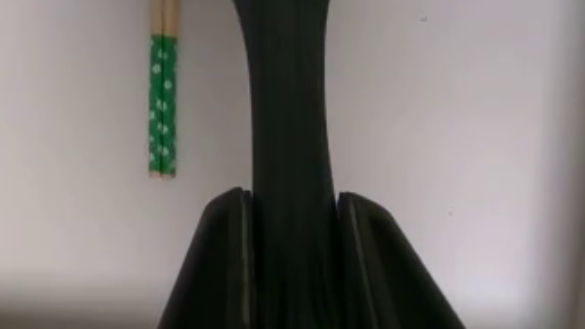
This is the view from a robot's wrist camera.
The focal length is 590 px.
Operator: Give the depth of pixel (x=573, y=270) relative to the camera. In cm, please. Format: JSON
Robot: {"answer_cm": 32.5}
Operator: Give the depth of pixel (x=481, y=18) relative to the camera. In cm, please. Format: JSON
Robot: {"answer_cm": 33.4}
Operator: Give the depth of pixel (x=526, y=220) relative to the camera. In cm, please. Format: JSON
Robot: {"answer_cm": 33.5}
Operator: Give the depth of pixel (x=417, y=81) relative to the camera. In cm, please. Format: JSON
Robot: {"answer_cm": 33.4}
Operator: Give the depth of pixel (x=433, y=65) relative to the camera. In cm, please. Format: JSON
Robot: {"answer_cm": 33.4}
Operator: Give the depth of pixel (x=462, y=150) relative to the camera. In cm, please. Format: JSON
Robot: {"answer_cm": 33.4}
